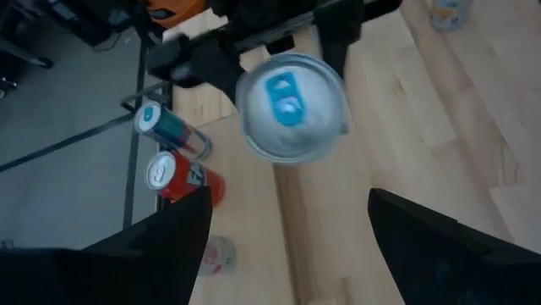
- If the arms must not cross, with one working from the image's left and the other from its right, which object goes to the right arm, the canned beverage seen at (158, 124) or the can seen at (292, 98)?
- the can
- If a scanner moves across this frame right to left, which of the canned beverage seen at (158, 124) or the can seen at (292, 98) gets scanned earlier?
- the can
